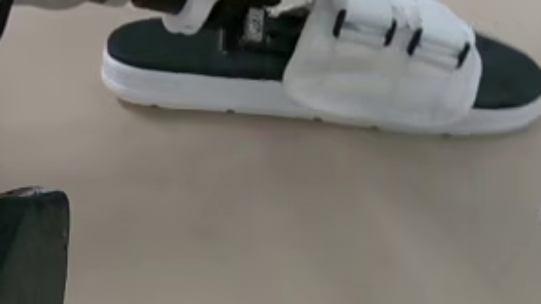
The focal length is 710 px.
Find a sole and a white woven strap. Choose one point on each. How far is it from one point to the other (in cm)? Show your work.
Sole: at (150, 88), depth ≈ 39.7 cm
White woven strap: at (385, 55), depth ≈ 36.7 cm
Gap across the image ≈ 12.6 cm
Depth gap = 39.7 − 36.7 = 3.0 cm
Straight-line distance = √(gap across the image² + depth gap²) = √(12.6² + 3.0²) = 13.0 cm
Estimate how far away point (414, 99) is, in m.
0.378
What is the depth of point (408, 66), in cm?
37.1
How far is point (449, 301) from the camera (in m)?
0.290
